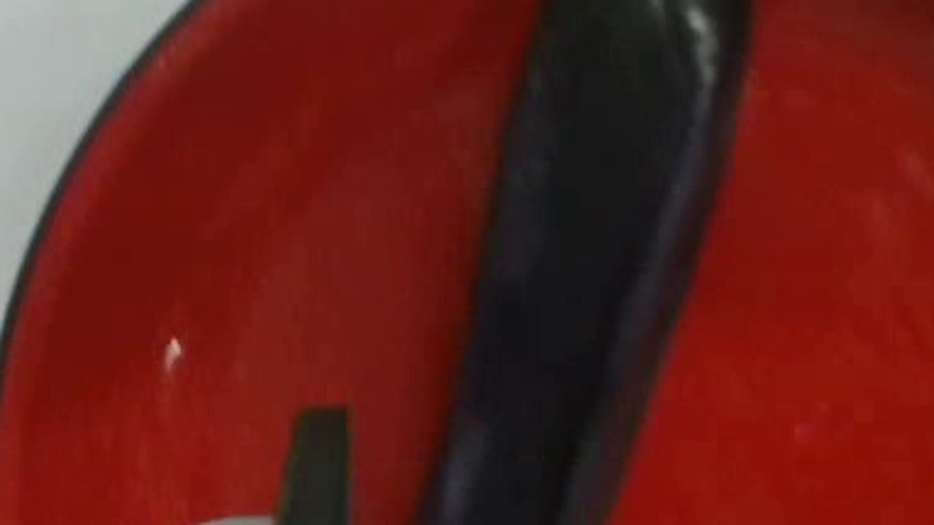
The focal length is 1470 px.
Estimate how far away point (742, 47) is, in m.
0.261
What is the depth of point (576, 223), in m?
0.260
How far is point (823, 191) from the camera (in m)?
0.285
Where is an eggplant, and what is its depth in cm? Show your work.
Position in the image: (601, 260)
Edge pixels: (482, 246), (681, 307)
Apparent size = sqrt((681 - 482)**2 + (307 - 246)**2) = 208 px
Actual size ~ 3.7 cm
Depth = focal length * actual size / apparent size = 1470 * 3.7 / 208 = 26.1 cm
